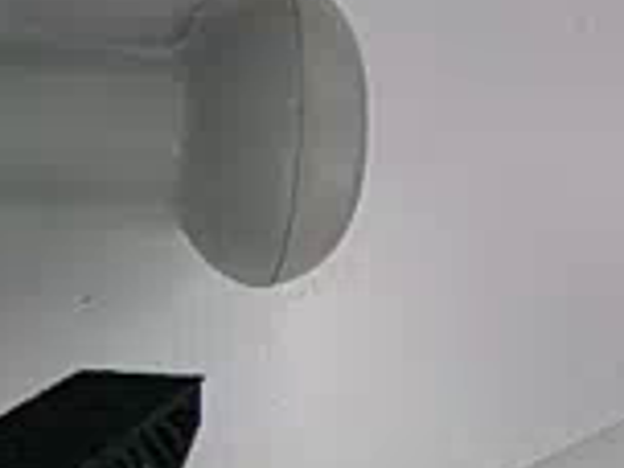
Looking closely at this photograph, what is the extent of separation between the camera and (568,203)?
354mm

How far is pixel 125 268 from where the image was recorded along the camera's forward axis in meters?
0.24

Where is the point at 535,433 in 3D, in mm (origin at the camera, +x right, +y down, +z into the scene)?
(92, 82, 365)

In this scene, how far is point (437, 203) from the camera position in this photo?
1.004 feet

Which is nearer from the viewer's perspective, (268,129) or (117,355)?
(268,129)

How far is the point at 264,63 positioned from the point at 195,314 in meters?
0.10

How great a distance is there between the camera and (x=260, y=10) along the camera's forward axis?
0.18 m

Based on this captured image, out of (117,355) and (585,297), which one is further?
(585,297)

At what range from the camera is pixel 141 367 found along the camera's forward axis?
0.25 metres

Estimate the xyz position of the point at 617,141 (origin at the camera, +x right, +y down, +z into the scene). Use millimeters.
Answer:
(132, -39, 371)

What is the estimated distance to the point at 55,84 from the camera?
0.587 feet

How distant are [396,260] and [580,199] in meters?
0.10

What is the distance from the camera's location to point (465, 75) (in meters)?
0.30

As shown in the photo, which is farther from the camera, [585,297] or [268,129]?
[585,297]

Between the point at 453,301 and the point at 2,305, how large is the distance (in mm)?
151

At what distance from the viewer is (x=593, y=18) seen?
0.34 meters

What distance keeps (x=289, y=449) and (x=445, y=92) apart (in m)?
0.12

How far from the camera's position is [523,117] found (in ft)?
1.07

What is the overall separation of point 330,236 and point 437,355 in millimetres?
149

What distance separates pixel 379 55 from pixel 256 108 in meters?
0.11

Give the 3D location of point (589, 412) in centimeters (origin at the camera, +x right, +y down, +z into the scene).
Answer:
(12.2, 8.0, 39.0)

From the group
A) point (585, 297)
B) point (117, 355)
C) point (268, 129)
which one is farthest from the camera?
point (585, 297)

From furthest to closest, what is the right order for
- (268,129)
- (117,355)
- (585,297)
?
1. (585,297)
2. (117,355)
3. (268,129)
